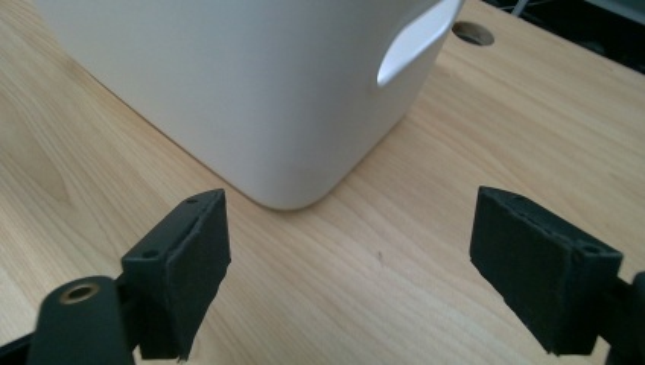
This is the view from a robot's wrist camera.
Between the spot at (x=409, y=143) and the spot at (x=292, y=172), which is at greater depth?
The spot at (x=409, y=143)

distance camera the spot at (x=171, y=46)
14.3cm

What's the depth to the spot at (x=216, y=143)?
17.3cm

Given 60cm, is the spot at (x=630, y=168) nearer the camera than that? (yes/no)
Yes

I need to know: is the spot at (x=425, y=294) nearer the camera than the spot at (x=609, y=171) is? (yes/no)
Yes

